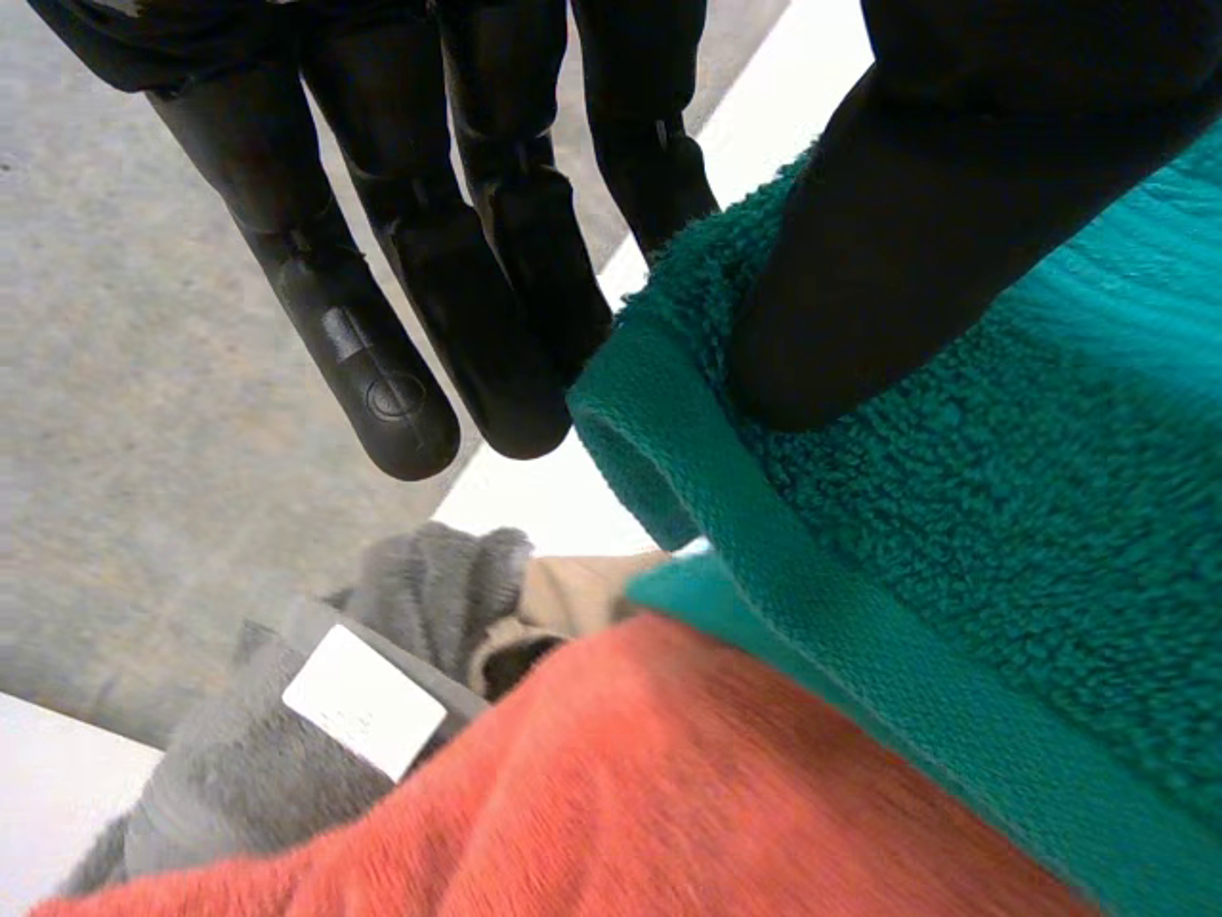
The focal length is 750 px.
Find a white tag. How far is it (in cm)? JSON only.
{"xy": [350, 692], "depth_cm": 23.4}
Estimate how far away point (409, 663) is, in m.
0.24
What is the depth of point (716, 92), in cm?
66.5
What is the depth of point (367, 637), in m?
0.24
